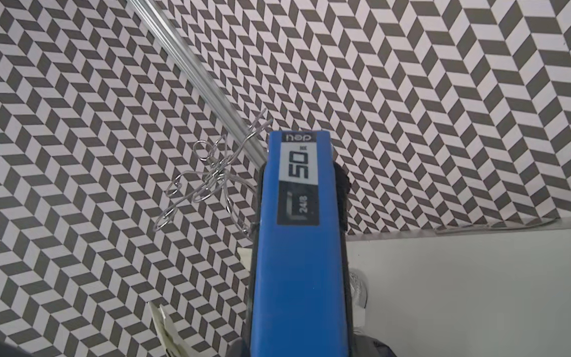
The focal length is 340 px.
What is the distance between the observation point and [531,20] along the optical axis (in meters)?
0.357

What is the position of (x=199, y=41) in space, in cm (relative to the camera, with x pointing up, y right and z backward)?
(25.7, -17.2, -65.6)

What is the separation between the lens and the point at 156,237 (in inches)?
26.24

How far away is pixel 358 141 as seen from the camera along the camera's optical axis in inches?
23.52

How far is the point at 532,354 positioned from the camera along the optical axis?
1.246 ft

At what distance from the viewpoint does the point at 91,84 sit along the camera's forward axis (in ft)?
2.040

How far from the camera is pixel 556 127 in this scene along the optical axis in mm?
411

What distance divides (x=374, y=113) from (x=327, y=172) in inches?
18.23

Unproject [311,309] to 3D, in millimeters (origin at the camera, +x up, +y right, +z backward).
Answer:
(-29, 6, -84)

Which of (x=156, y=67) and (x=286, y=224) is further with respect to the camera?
(x=156, y=67)

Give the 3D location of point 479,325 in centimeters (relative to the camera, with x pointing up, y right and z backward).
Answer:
(-16.8, 23.8, -43.8)

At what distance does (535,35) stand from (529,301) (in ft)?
0.947

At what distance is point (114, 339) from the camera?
0.602 metres

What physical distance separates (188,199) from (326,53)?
40.4 centimetres

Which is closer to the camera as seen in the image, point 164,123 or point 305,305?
point 305,305

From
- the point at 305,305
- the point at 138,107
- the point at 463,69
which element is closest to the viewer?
the point at 305,305

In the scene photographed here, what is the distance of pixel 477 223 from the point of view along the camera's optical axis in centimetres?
56.4

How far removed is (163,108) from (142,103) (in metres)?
0.044

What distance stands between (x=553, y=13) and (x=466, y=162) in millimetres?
211

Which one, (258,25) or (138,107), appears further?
(138,107)

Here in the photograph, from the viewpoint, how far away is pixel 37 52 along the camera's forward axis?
57.2cm

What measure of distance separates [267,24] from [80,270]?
0.504 meters

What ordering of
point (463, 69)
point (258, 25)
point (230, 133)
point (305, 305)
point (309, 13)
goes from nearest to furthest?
point (305, 305) < point (463, 69) < point (309, 13) < point (258, 25) < point (230, 133)
